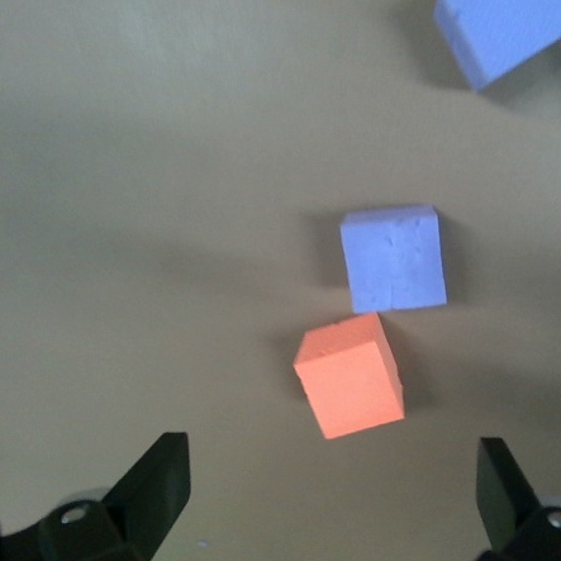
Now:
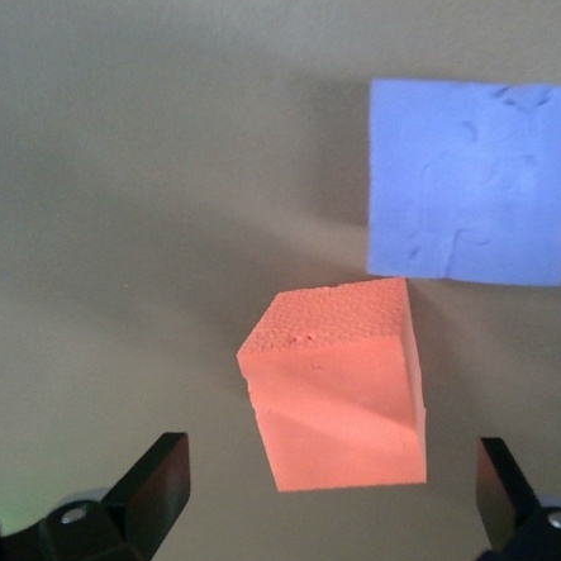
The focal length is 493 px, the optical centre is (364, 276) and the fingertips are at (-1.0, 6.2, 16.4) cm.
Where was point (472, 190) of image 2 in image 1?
[395, 266]
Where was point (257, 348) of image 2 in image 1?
[303, 360]
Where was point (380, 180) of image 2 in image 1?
[351, 267]
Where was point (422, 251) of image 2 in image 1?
[377, 298]
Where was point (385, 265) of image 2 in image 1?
[361, 307]
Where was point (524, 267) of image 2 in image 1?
[427, 298]
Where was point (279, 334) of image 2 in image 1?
[313, 352]
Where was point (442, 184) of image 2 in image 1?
[380, 265]
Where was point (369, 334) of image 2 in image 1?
[359, 344]
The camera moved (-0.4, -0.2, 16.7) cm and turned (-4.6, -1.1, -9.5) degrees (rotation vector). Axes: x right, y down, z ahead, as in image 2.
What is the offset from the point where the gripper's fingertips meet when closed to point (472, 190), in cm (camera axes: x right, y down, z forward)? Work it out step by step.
In image 1: (395, 266)
Lens distortion: small
Without the rotation = (395, 266) rotated by (4.6, 1.1, 9.5) degrees = (409, 232)
Parallax in x = 409 - 472 = -63 px
Pixels from centre = 409 - 364 = 45 px
Depth = (focal length * move right - pixels from centre * move ahead) / parallax = (493 * (-0.4) - 45 * 16.7) / (-63) = (-197.2 - 751.5) / (-63) = -948.7 / (-63) = 15.1 cm
Right of the camera = (x - centre x) * depth / focal length = (472 - 364) * 15.1 / 493 = 3.3 cm
Down from the camera = (y - centre y) * depth / focal length = (190 - 276) * 15.1 / 493 = -2.6 cm
From the fingertips = (right, down, depth) - fingertips = (3.3, -2.6, 15.1) - (-1.0, 6.2, 16.4) = (4.3, -8.8, -1.3) cm
Would closing now pinch that exact spot? no
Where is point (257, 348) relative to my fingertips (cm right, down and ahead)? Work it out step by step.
In image 1: (303, 360)
Lens distortion: small
Without the rotation = (303, 360) rotated by (4.6, 1.1, 9.5) degrees = (303, 310)
Parallax in x = 303 - 257 = 46 px
Pixels from centre = 303 - 364 = -61 px
Depth = (focal length * move right - pixels from centre * move ahead) / parallax = (493 * (-0.4) - (-61) * 16.7) / 46 = (-197.2 - (-1018.7)) / 46 = 821.5 / 46 = 17.9 cm
Right of the camera = (x - centre x) * depth / focal length = (257 - 364) * 17.9 / 493 = -3.9 cm
Down from the camera = (y - centre y) * depth / focal length = (348 - 276) * 17.9 / 493 = 2.6 cm
From the fingertips = (right, down, depth) - fingertips = (-3.9, 2.6, 17.9) - (-1.0, 6.2, 16.4) = (-2.9, -3.6, 1.5) cm
Would closing now pinch that exact spot? no
